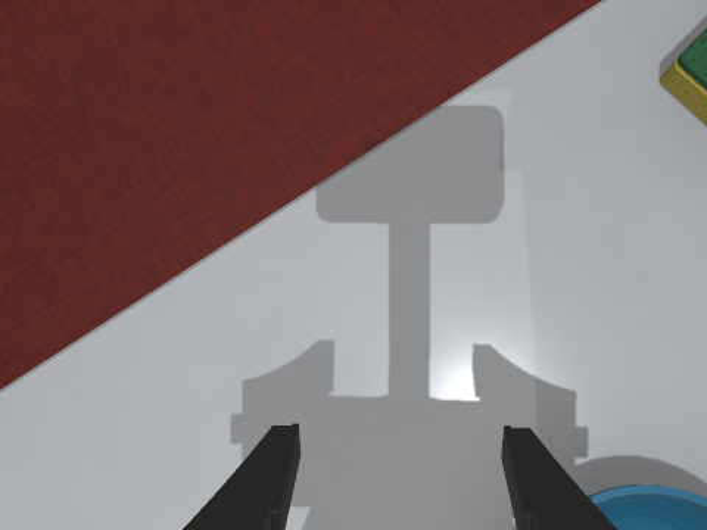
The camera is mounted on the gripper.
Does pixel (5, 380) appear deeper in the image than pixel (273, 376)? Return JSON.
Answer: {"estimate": true}
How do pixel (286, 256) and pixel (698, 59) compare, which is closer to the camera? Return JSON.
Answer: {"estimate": "pixel (698, 59)"}
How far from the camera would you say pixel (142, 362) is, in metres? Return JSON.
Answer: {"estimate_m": 0.288}
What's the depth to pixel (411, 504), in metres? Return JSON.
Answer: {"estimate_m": 0.265}
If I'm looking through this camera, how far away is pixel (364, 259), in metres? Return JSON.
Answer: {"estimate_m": 0.276}
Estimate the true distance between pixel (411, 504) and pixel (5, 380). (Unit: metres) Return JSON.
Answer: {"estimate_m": 0.892}
